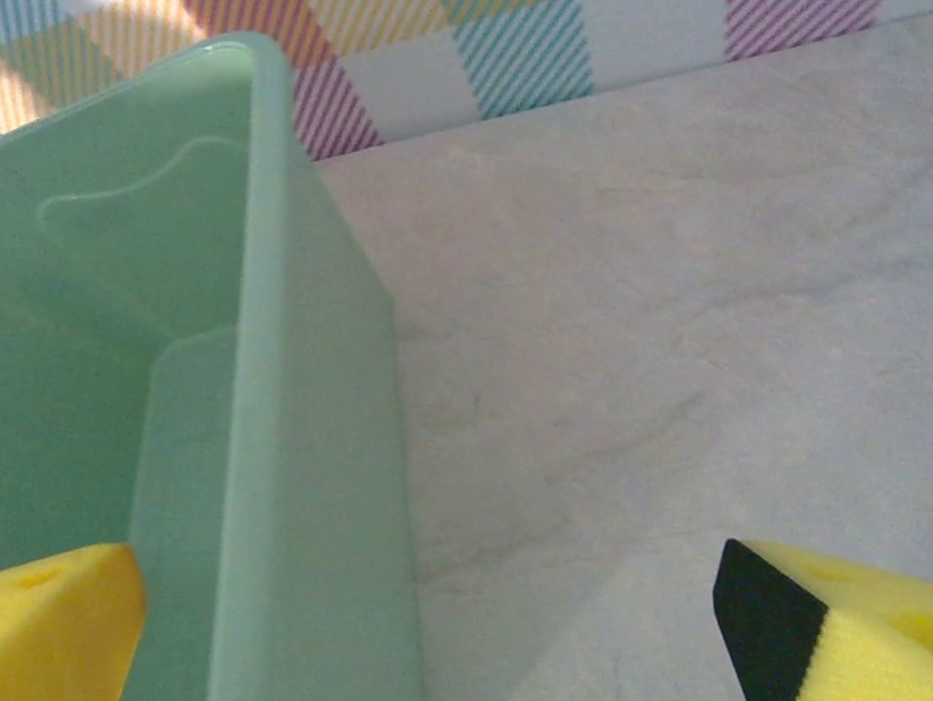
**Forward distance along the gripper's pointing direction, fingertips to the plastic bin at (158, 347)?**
It's 360 mm.

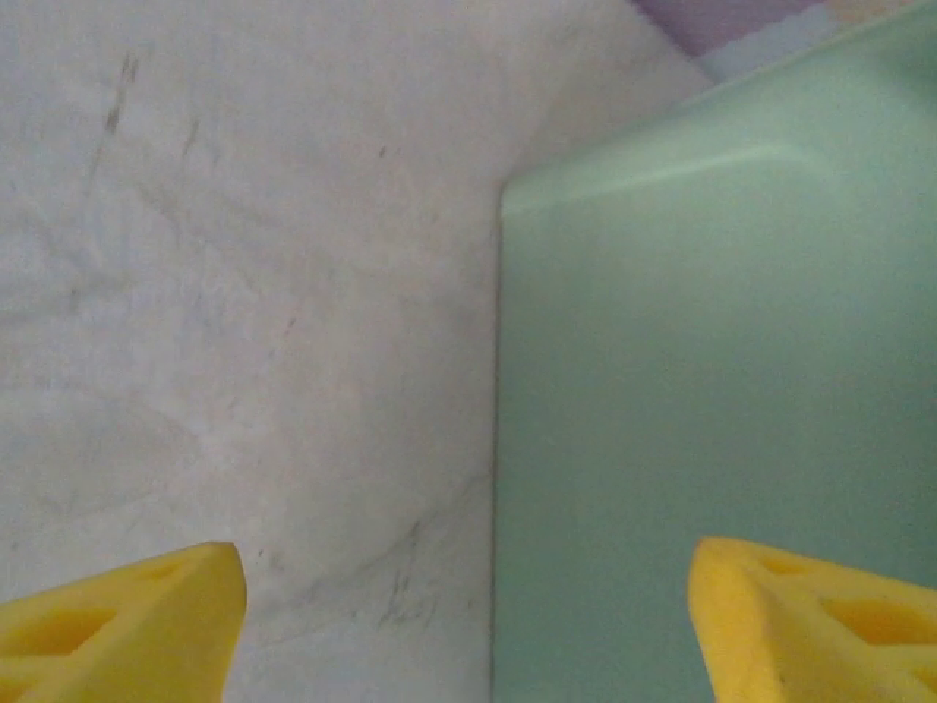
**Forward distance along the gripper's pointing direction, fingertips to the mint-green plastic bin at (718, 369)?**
It's 97 mm.

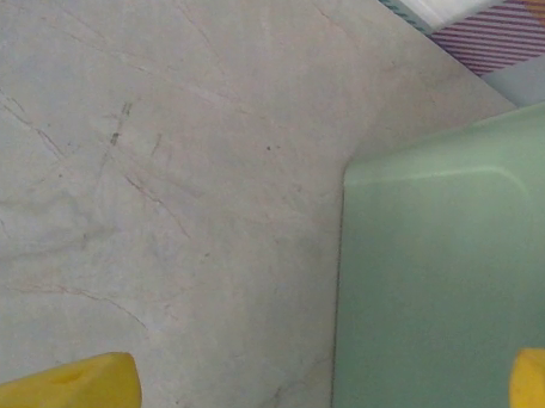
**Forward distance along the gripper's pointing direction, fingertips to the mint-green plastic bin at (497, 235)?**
It's 138 mm.

